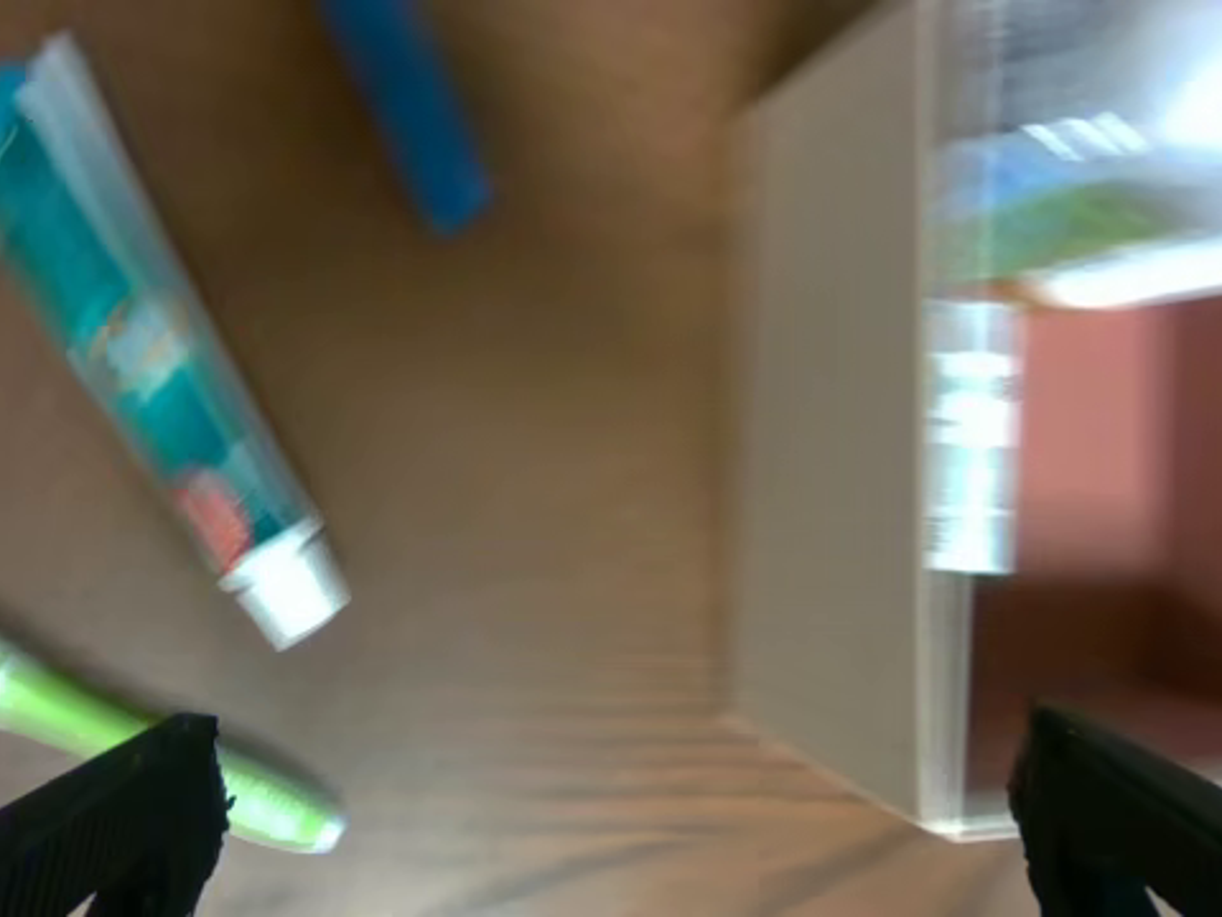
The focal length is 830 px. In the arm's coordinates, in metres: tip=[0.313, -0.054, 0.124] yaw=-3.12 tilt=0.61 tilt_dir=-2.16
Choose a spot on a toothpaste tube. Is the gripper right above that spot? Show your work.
Toothpaste tube: at (21, 143)
Going straight down, the gripper lands at: (404, 596)
Gap right in the image: about -0.090 m
Gap up in the image: about 0.106 m
Image right, in the arm's axes = (cos(yaw), sin(yaw)) = (cos(-3.12), sin(-3.12)) = (-1.000, -0.022)
Image up, in the arm's axes = (-sin(yaw), cos(yaw)) = (0.022, -1.000)
Move = gap right * image right + gap up * image up = -0.090 * (-1.000, -0.022) + 0.106 * (0.022, -1.000) = (0.092, -0.104) m
Goal = tip + move = (0.313, -0.054) + (0.092, -0.104) = (0.405, -0.158) m
Length of the move = sqrt(0.092^2 + (-0.104)^2) = 0.139 m
Lined up (within 0.02 m)? 0.139 >= 0.02, so no
